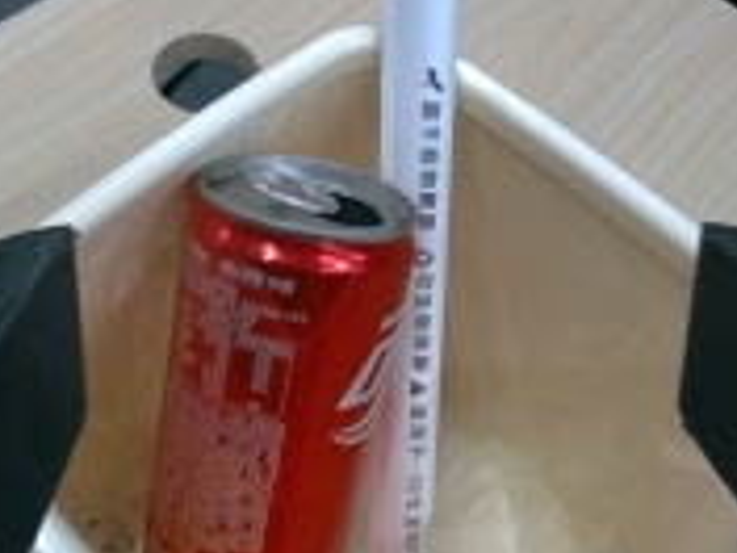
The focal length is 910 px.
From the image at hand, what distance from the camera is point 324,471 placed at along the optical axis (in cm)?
22.1

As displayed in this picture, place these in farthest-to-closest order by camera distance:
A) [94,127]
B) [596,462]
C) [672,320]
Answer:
[94,127], [596,462], [672,320]

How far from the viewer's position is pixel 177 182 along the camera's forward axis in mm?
211

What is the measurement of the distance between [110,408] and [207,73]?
20.8 cm

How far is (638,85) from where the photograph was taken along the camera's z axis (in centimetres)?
45.2

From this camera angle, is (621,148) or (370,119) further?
(621,148)

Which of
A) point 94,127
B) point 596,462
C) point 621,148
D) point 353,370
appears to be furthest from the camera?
point 621,148

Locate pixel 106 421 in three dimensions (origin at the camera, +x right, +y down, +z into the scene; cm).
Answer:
(-7.8, 4.2, 26.7)

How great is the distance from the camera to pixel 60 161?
0.373m

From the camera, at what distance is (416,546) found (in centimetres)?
25.8

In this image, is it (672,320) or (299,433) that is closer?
(299,433)

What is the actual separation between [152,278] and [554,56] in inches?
11.32

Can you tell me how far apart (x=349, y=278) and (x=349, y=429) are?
0.041 meters

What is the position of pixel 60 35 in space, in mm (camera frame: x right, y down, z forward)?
(-142, -111, 405)

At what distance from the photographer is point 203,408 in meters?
0.215

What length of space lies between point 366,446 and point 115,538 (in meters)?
0.106

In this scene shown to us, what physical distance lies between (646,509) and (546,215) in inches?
3.91

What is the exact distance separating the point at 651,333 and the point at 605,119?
0.210m

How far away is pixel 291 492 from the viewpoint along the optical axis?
22.0cm

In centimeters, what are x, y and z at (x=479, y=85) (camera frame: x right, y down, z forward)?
(2.8, -5.0, 23.5)

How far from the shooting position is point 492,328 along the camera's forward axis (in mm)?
301

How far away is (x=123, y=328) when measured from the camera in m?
0.237
